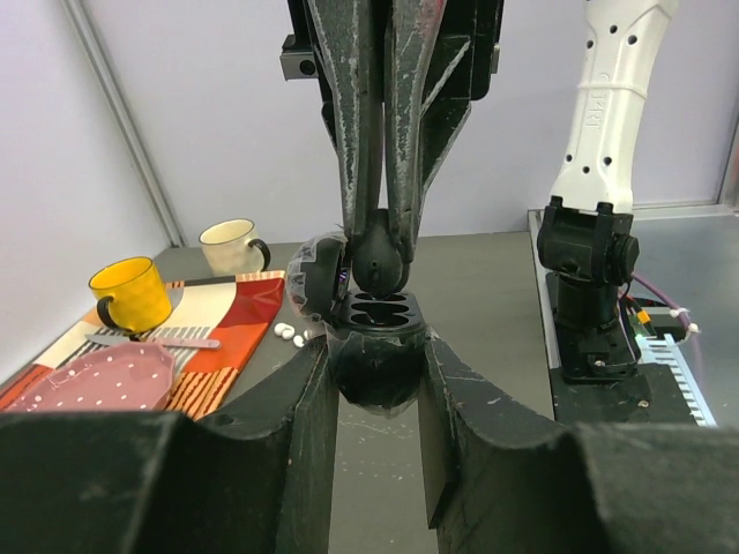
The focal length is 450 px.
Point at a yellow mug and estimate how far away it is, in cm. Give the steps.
Pixel: (134, 305)
Edges: (119, 262), (142, 331)
Size in pixels = √((142 − 119)² + (331 − 262)²) = 73 px
Actual size ≈ 11.0 cm
Distance from the camera = focal length × actual size / size in pixels = 450 × 11.0 / 73 = 67.8 cm
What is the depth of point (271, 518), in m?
0.062
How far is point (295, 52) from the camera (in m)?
0.165
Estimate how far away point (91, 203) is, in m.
0.789
